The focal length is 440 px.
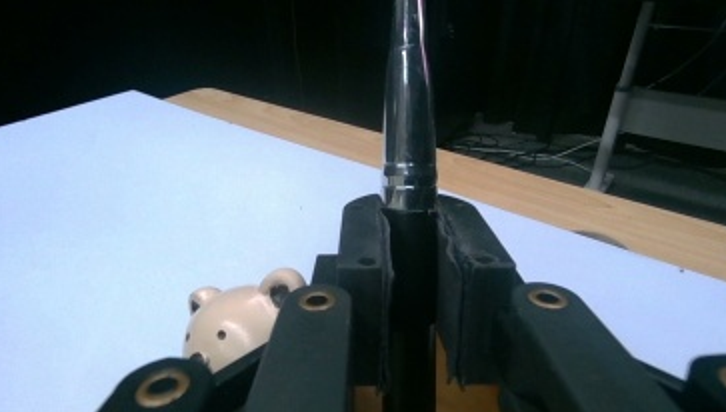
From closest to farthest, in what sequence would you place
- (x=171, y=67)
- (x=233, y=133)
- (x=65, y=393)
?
(x=65, y=393)
(x=233, y=133)
(x=171, y=67)

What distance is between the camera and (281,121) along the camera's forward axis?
19.70 inches

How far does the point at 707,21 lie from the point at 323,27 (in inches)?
45.74

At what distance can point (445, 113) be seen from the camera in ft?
5.468

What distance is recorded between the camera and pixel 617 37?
1.581 m

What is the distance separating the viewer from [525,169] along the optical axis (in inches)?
67.27

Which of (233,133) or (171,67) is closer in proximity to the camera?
(233,133)

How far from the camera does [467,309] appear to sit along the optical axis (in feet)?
0.250

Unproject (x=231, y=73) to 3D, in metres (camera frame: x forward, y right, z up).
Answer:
(1.293, -0.392, 0.396)

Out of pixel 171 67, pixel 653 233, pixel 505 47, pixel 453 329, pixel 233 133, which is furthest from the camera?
pixel 505 47

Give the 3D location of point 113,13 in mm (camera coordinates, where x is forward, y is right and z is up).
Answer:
(953, -550, 425)

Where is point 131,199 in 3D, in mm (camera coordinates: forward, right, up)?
(329, -175, 5)

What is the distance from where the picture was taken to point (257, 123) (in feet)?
1.637

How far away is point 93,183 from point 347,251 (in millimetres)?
346

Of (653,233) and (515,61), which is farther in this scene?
(515,61)

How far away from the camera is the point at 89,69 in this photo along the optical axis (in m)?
0.945

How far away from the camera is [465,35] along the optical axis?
1584 mm

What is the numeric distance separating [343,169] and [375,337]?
0.949 ft

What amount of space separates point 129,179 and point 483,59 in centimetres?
176.0

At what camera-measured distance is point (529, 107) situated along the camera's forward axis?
1.886m

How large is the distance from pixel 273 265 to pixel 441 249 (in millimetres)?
183

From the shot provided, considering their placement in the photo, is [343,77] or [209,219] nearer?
[209,219]

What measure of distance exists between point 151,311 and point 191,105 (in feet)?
1.282
